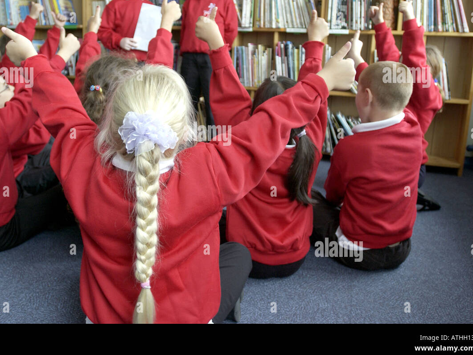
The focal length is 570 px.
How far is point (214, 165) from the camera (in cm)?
115.9
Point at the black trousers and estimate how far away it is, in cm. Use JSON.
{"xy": [23, 222], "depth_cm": 178.7}
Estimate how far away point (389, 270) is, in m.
1.702
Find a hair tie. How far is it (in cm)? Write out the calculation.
Position in the image: (146, 133)
Edges: (118, 127), (178, 139)
Apparent size = √((178 - 118)² + (139 - 127)²) = 61 px
Real size ≈ 11.5 cm
Distance = focal length · real size / apparent size = 570 · 11.5 / 61 = 107.5 cm
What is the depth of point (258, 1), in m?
2.707
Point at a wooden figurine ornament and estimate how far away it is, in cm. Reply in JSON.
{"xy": [388, 1], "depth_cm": 252.0}
